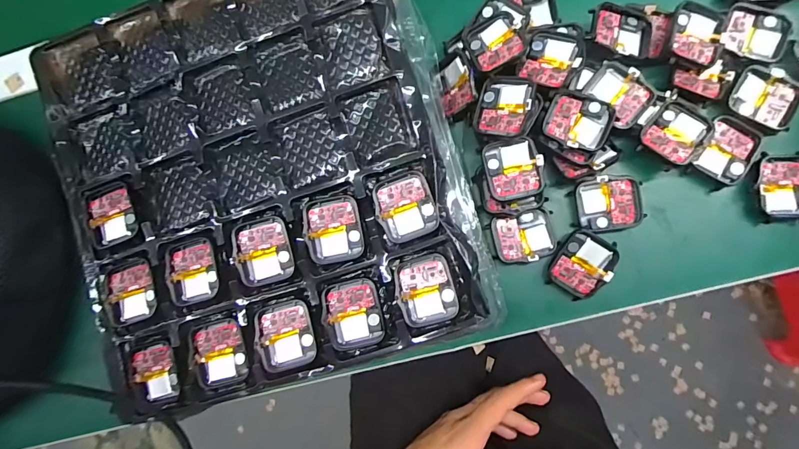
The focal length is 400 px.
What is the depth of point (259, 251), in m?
0.257
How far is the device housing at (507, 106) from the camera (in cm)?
27.5
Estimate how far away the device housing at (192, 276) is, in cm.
26.7
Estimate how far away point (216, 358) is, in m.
0.258
